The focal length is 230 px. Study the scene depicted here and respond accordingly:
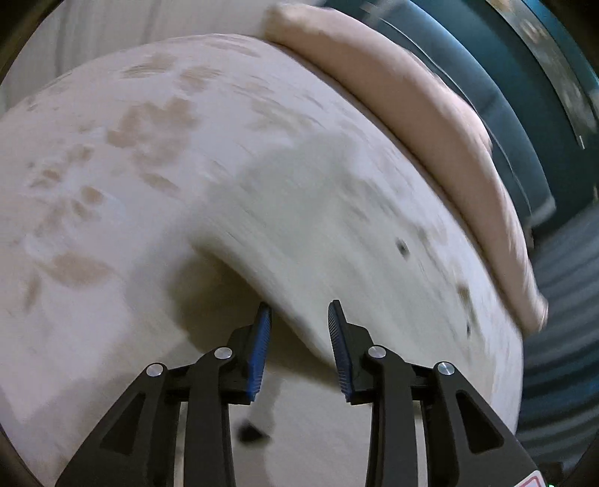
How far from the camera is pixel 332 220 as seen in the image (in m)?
0.23

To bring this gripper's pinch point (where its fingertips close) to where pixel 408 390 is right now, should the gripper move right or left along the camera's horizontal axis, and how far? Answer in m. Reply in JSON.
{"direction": "right", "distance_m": 0.035}

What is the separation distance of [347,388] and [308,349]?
99 millimetres

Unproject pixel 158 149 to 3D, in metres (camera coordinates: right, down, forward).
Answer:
(-0.119, -0.085, 0.154)

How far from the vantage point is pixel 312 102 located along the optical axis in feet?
1.08

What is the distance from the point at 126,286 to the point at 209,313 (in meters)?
0.06

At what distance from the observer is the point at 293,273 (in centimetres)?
18.3

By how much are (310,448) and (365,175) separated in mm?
329

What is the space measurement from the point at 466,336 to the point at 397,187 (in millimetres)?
298

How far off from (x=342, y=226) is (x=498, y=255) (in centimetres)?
66.9

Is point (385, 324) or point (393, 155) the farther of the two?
point (393, 155)

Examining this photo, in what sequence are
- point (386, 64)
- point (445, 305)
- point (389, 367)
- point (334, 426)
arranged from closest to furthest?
point (389, 367) → point (334, 426) → point (445, 305) → point (386, 64)

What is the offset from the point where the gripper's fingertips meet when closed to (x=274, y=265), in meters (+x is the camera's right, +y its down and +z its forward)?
(-0.020, -0.024, 0.046)

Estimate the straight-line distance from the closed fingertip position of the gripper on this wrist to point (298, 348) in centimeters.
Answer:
4.7

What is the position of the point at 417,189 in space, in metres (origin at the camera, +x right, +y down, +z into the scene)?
(0.242, -0.126, 0.419)

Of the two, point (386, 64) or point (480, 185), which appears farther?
point (480, 185)

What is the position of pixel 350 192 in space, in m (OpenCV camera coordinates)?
(0.061, -0.071, 0.272)

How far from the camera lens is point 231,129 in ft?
0.68

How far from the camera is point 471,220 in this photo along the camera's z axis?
0.54 meters

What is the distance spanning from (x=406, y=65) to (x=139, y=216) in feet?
2.05

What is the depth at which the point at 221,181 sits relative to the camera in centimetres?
18.0

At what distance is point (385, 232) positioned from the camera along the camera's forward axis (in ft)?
0.92

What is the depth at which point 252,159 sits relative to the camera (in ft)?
0.68

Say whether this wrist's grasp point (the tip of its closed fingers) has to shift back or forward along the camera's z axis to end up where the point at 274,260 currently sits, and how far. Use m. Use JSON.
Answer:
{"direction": "forward", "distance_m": 0.048}

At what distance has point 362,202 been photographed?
279 mm

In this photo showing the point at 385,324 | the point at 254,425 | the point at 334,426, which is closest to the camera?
the point at 254,425

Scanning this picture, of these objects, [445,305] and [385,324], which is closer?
[385,324]
